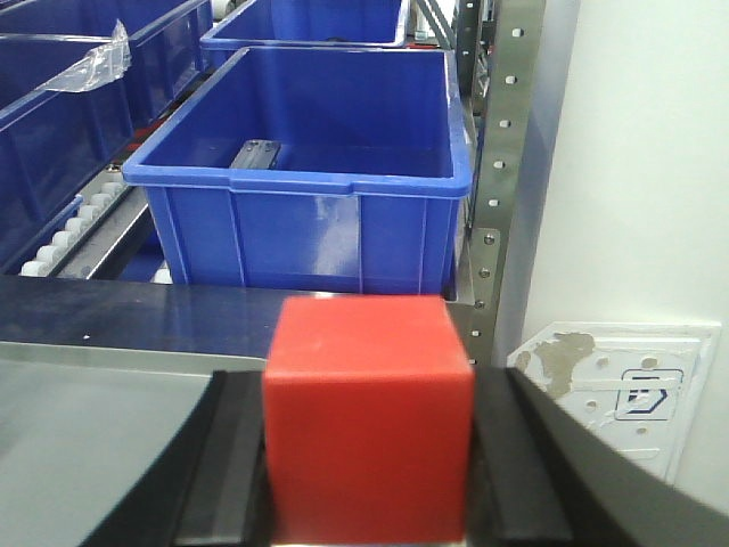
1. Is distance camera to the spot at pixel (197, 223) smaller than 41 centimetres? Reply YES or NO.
NO
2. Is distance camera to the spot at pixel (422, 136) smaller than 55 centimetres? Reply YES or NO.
NO
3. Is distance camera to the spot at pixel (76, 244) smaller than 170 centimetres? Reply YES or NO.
YES
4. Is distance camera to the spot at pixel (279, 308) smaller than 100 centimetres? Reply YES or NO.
YES
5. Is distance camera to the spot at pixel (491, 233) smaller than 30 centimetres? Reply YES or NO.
NO
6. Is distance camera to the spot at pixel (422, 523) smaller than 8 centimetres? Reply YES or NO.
NO
